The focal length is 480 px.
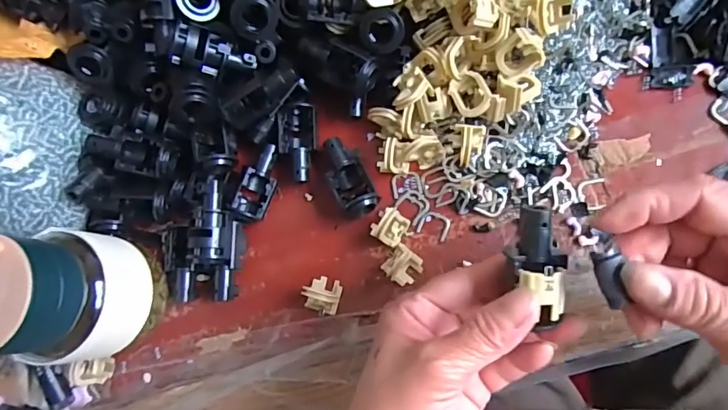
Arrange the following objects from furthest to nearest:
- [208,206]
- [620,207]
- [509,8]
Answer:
[208,206], [509,8], [620,207]

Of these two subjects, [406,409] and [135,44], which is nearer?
[406,409]

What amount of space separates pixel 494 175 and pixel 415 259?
7.3 cm

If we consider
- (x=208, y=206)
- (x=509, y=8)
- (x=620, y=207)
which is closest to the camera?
(x=620, y=207)

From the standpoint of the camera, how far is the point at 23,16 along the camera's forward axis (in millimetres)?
336

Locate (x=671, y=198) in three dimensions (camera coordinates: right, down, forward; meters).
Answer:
(0.115, -0.002, 0.179)

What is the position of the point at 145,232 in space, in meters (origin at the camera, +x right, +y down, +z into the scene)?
(-0.157, 0.020, 0.344)

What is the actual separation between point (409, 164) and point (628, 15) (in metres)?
0.160

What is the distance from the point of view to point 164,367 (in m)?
0.326

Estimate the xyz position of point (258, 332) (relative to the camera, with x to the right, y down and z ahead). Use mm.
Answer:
(-70, 85, 318)

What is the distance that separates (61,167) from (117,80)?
6.6 centimetres

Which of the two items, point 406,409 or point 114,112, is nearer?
point 406,409

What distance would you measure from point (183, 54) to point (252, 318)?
0.566 ft

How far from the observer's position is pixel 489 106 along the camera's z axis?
285mm

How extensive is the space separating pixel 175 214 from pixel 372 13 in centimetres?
18.6

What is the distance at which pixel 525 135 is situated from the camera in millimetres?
294

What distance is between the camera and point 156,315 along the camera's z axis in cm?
31.7

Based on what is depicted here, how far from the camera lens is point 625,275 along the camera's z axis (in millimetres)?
182

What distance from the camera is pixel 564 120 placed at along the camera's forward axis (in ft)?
0.960

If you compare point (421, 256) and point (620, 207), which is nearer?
point (620, 207)

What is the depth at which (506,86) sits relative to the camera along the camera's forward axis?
11.04 inches

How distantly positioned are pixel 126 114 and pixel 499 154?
24.5 cm

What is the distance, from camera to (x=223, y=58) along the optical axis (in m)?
0.292
